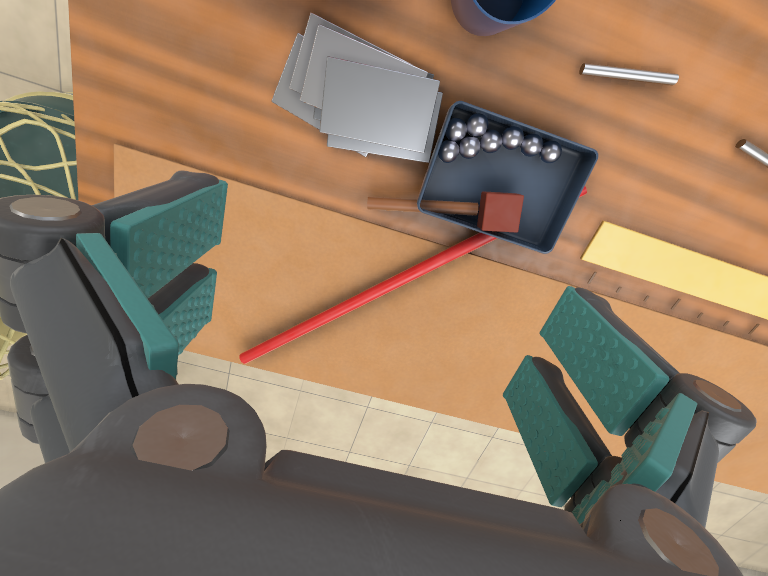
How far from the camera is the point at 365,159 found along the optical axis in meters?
0.48

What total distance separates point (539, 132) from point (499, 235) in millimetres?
124

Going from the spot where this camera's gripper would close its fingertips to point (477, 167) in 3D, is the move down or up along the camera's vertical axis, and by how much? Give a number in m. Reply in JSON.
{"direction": "up", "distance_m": 0.157}

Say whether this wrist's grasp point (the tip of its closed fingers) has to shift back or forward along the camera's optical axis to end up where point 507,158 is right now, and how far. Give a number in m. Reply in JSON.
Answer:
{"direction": "forward", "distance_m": 0.337}

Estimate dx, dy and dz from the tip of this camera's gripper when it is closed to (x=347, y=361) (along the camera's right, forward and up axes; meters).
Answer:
(-0.061, 0.490, -0.117)

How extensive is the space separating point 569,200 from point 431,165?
0.18m

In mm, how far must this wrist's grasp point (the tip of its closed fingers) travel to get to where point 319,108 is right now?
388

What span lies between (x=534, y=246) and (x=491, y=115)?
0.563ft

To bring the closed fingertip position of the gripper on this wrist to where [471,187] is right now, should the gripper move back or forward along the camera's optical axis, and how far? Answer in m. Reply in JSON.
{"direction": "forward", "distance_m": 0.350}

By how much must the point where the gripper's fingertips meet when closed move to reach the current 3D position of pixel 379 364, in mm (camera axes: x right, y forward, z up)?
(-8, 493, -122)

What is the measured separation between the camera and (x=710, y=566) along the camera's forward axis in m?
0.04

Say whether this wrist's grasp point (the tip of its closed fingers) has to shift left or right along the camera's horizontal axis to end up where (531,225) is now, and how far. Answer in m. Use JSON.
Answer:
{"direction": "right", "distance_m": 0.195}

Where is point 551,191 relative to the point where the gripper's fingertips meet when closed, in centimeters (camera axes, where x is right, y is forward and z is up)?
(21.4, 34.8, 12.8)

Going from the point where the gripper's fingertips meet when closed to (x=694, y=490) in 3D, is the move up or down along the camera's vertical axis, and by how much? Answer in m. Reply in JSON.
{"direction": "down", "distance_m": 0.027}

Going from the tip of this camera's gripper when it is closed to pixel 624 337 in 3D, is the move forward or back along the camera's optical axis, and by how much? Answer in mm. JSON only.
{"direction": "back", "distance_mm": 30}

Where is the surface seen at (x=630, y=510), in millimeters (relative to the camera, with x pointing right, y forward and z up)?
(30, 46, -27)

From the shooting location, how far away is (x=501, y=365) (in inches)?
24.44

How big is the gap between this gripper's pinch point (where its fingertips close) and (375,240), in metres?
0.40

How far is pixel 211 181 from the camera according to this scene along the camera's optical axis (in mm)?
104

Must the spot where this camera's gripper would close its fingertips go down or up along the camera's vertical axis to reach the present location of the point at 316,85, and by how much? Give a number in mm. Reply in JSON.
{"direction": "up", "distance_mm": 238}
